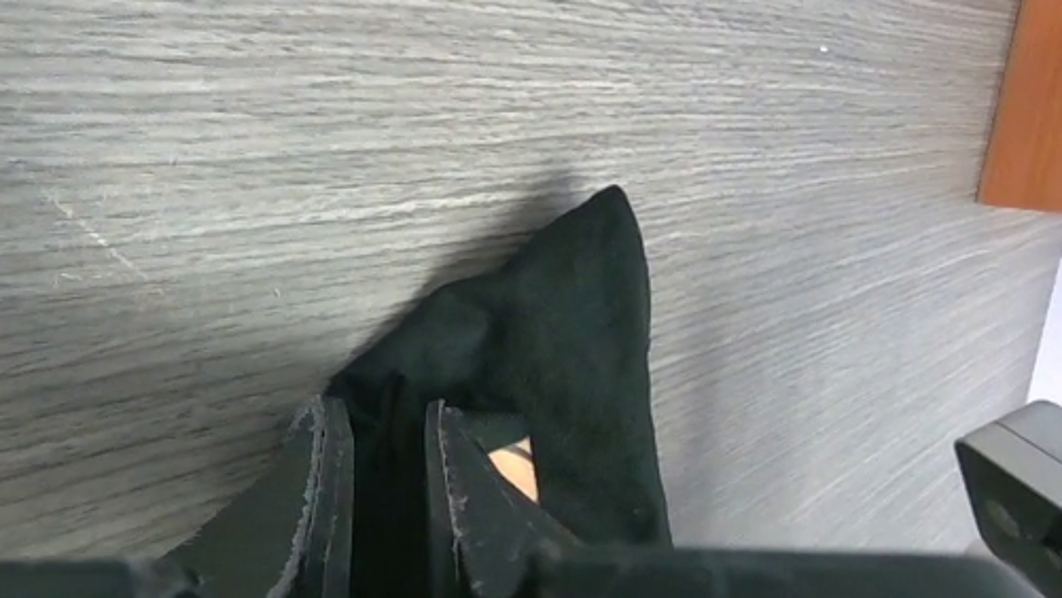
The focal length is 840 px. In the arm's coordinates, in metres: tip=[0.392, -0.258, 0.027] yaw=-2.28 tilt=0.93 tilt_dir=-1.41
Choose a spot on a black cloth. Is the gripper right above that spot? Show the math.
Black cloth: pixel (539, 340)
Going straight down, the gripper lands at: (371, 418)
Error right in the image: about 0.044 m
Error up in the image: about 0.007 m
Image right, in the arm's axes = (cos(yaw), sin(yaw)) = (cos(-2.28), sin(-2.28)) = (-0.651, -0.759)
Image up, in the arm's axes = (-sin(yaw), cos(yaw)) = (0.759, -0.651)
Move = error right * image right + error up * image up = 0.044 * (-0.651, -0.759) + 0.007 * (0.759, -0.651) = (-0.023, -0.038) m
New position = tip + move = (0.392, -0.258) + (-0.023, -0.038) = (0.369, -0.296) m
Distance to move = sqrt((-0.023)^2 + (-0.038)^2) = 0.044 m
Lined up (within 0.02 m)? 0.044 >= 0.02, so no
